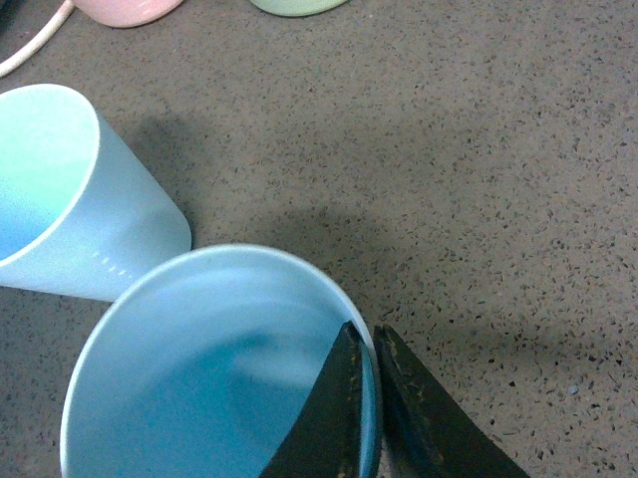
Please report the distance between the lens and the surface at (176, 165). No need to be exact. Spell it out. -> twenty-three centimetres
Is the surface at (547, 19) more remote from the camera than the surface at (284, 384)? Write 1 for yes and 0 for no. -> 1
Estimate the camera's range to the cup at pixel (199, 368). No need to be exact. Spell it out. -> fourteen centimetres
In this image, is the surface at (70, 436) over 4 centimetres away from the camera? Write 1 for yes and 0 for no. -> 1
